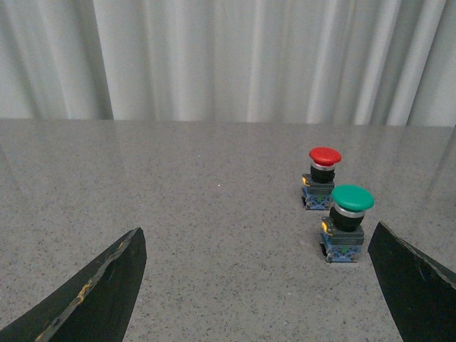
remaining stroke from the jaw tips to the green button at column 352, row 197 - 13.6 cm.
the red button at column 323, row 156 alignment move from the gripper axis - Right: 10.4 cm and down: 8.2 cm.
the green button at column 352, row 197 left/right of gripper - Right.
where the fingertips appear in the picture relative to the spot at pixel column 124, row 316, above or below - Above.
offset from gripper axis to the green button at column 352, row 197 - Right: 10.5 cm and down: 8.1 cm.
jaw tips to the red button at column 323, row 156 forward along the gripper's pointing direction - 22.3 cm.
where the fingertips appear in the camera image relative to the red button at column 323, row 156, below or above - Below.
